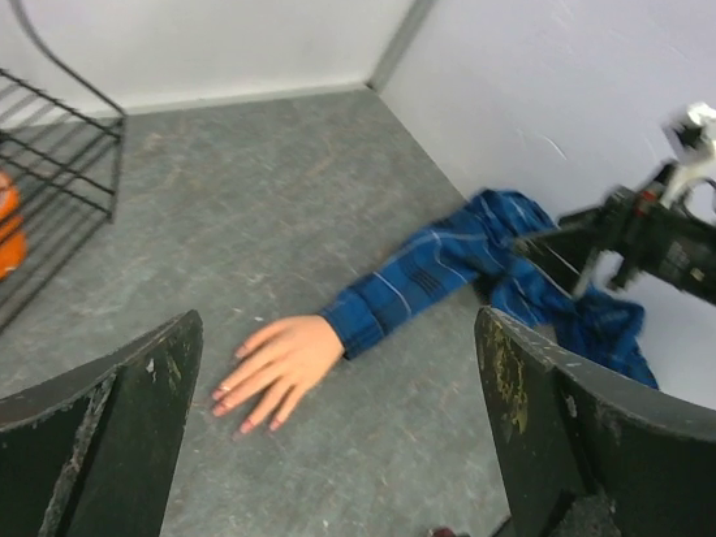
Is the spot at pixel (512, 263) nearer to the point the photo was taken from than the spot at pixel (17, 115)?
no
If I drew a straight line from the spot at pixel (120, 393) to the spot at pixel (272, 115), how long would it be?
79.2 cm
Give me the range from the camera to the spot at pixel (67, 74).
61.1 cm
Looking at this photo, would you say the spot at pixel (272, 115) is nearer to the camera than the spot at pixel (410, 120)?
yes
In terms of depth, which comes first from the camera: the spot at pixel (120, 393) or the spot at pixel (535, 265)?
the spot at pixel (120, 393)
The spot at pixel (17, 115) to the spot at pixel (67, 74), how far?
7.7 cm
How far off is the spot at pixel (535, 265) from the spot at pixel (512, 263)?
32.7 cm
